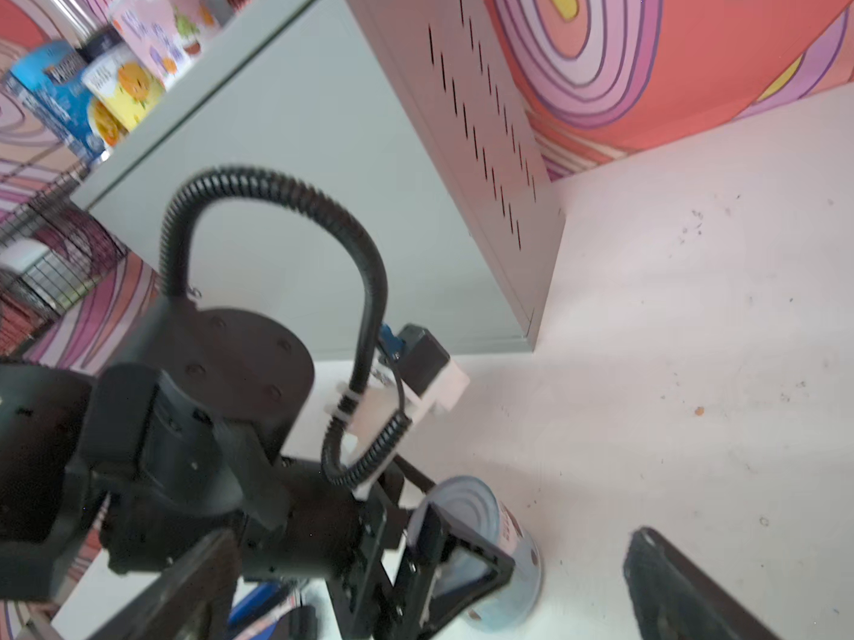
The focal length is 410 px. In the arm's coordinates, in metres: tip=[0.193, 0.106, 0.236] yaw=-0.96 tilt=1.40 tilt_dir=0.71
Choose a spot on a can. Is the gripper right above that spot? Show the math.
Can: at (162, 18)
Going straight down, the gripper lands: below the image
Gap right in the image: about -0.146 m
Gap up in the image: about 0.360 m
Image right, in the arm's axes = (cos(yaw), sin(yaw)) = (cos(-0.96), sin(-0.96)) = (0.574, -0.819)
Image up, in the arm's axes = (-sin(yaw), cos(yaw)) = (0.819, 0.574)
Move = gap right * image right + gap up * image up = -0.146 * (0.574, -0.819) + 0.360 * (0.819, 0.574) = (0.211, 0.326) m
New position = tip + move = (0.193, 0.106) + (0.211, 0.326) = (0.404, 0.432) m
Distance to move = sqrt(0.211^2 + 0.326^2) = 0.388 m
Lined up (within 0.02 m)? 0.388 >= 0.02, so no
